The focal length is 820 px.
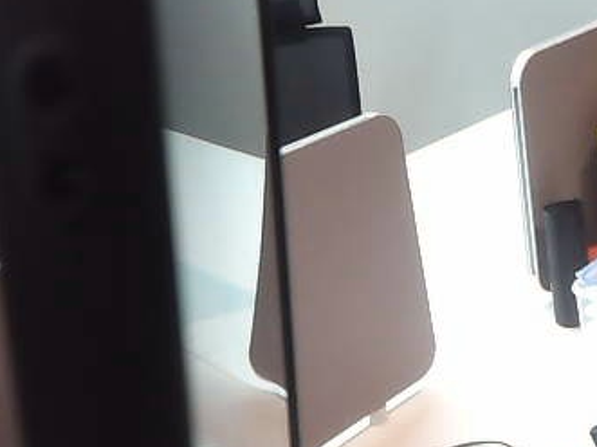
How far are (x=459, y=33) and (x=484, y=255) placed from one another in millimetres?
1796

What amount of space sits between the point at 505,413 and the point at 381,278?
21.0cm

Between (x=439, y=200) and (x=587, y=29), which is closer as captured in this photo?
(x=587, y=29)

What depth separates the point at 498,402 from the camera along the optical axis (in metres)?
0.925

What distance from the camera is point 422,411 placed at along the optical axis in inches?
37.09

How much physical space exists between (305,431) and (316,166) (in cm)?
28.2

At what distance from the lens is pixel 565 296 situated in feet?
3.403

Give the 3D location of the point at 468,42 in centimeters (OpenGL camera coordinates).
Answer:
(60.0, 64.0, -291.5)

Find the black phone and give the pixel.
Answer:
(125, 246)

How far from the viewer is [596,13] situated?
248.2 centimetres

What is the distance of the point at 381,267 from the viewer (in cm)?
88.9

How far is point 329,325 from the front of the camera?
0.854 meters

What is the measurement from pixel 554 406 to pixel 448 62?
2278 mm

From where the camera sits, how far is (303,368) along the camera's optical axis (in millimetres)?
843

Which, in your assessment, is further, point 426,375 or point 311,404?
point 426,375

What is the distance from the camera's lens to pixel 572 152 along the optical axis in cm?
105.2

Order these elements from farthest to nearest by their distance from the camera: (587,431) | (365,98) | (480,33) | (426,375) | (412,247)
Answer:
(365,98) > (480,33) > (426,375) > (412,247) > (587,431)

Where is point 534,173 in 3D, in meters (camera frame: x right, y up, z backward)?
(0.295, 0.062, -1.016)
